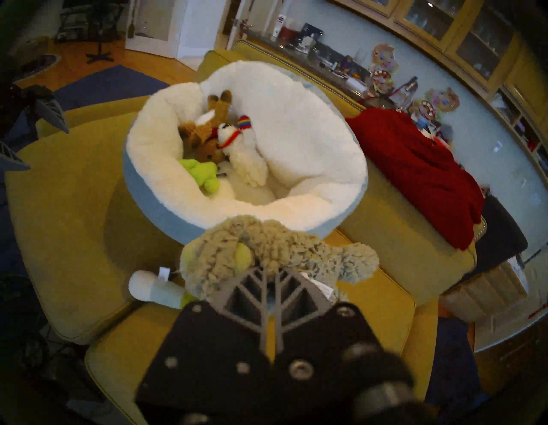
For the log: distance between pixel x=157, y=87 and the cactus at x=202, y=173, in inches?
91.9 inches
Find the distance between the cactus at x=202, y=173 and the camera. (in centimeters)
42.9 centimeters
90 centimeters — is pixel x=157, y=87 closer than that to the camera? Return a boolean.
False
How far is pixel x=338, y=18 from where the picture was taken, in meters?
1.523 meters
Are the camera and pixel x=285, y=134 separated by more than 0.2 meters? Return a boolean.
True
